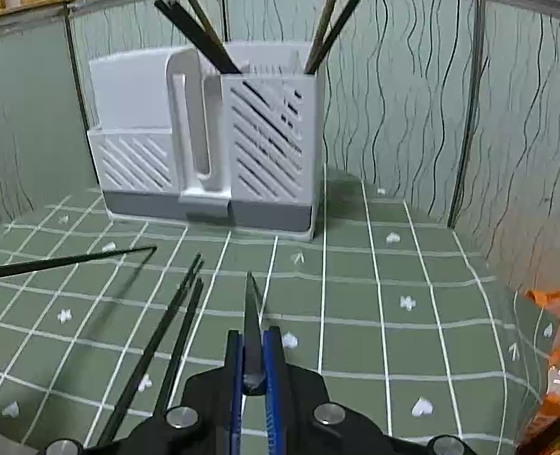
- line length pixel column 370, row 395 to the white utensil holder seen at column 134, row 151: 31 centimetres
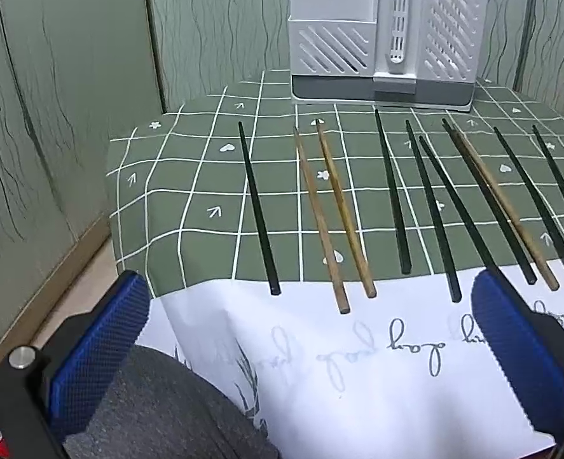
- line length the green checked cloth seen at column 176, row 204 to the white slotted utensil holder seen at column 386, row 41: 30 centimetres
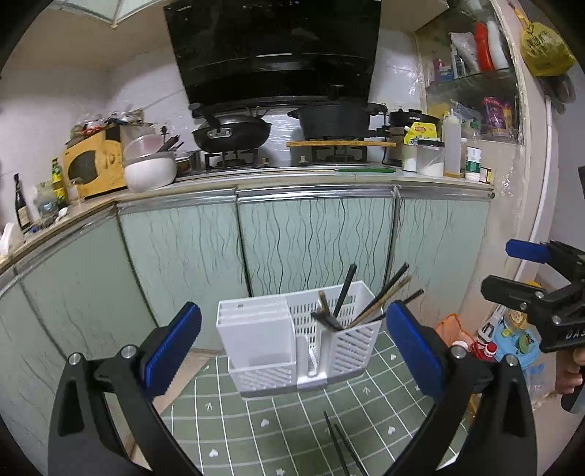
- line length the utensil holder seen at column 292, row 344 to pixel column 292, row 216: 38 centimetres
